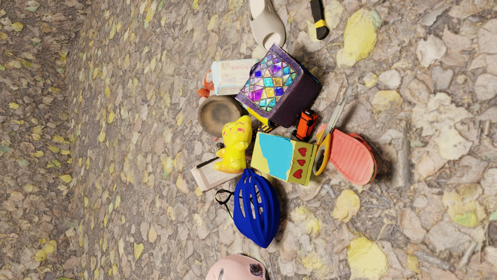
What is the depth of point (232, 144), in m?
1.126
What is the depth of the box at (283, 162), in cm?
104.7
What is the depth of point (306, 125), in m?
1.017
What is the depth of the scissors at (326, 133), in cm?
96.5
